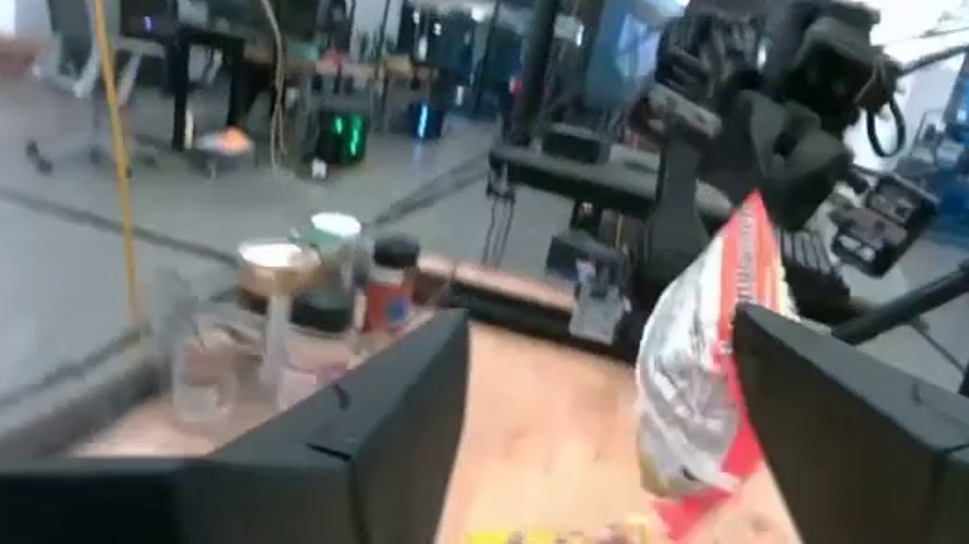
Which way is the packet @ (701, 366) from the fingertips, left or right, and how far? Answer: 22 mm right.
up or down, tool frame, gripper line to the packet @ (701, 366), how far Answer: 12 mm down.
